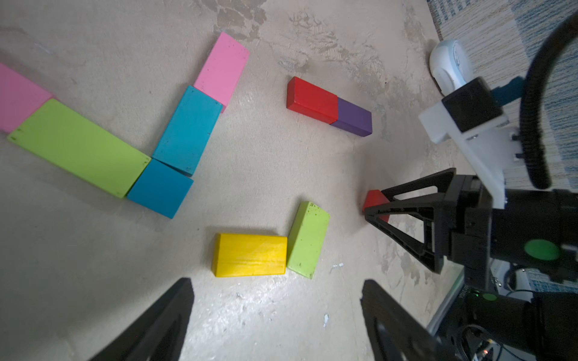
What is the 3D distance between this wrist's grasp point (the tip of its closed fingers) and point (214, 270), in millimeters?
74

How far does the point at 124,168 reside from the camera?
12.5cm

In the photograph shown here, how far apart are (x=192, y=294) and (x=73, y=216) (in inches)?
3.56

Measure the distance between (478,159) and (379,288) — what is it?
14.2 cm

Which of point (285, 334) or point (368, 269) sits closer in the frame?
point (285, 334)

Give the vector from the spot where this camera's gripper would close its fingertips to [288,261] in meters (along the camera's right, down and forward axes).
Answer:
(0.008, 0.019, 0.079)

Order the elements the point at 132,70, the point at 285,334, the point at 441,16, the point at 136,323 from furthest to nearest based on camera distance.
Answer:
the point at 441,16
the point at 285,334
the point at 132,70
the point at 136,323

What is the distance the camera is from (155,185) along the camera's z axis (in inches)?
5.22

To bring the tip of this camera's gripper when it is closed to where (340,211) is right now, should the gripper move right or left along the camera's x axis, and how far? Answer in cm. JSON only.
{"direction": "right", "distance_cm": 6.8}

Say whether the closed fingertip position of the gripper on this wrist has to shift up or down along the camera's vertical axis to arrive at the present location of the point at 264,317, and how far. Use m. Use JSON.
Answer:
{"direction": "down", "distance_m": 0.061}

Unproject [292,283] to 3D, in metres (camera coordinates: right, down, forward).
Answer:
(0.011, 0.094, 0.186)

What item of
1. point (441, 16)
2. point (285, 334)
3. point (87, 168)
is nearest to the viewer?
point (87, 168)

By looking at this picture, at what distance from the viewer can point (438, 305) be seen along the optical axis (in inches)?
11.59

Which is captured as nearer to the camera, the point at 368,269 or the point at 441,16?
the point at 368,269

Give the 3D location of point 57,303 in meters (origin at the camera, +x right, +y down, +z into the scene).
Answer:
(-0.125, 0.068, 0.113)

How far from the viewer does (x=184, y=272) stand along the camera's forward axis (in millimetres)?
144

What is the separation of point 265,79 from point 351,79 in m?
0.134

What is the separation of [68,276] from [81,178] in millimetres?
54

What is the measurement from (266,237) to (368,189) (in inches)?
6.15

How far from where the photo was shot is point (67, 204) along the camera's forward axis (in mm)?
121

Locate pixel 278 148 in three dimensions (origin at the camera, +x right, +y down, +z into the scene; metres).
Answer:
(-0.002, -0.025, 0.199)

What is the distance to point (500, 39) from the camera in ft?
1.395

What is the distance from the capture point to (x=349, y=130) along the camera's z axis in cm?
24.9

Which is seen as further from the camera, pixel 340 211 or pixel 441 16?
pixel 441 16

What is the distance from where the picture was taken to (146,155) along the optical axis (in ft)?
0.435

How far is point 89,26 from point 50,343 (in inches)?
7.27

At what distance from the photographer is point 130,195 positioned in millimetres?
125
